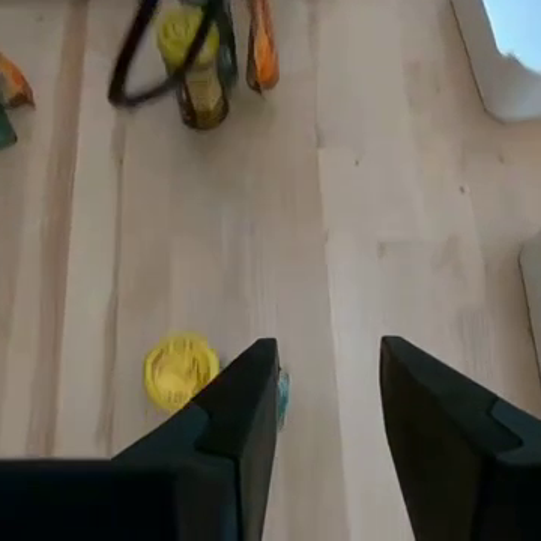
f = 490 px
Can you tell if the yellow-lidded jar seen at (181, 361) is to the right of your hand? Return a boolean.
false
Moving 10 cm along the pointing direction, do the gripper's fingertips overshoot the yellow-lidded jar? Return a boolean.
false
